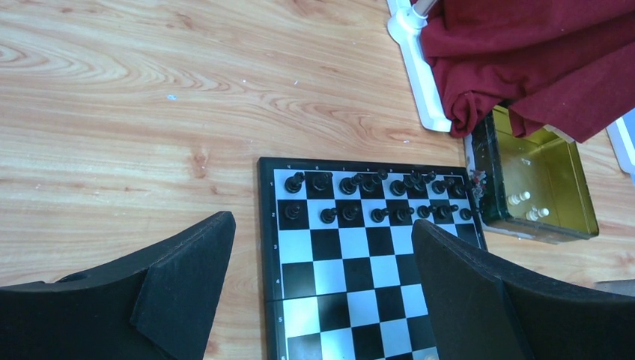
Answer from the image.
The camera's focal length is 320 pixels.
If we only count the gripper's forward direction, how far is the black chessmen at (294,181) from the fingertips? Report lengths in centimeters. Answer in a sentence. To be level with the black chessmen at (294,181), the gripper must still advance 12.4 cm.
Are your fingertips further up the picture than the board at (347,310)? Yes.
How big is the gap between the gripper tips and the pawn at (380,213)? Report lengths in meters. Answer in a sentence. The separation between the fingertips and the pawn at (380,213) measures 0.215 m.
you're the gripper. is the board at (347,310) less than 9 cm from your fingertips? No.
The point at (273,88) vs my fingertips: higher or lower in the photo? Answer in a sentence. The point at (273,88) is higher in the photo.
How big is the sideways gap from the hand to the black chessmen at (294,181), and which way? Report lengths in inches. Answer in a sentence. Centering the tool tip on the black chessmen at (294,181) calls for a sideways translation of 1.2 in to the left.
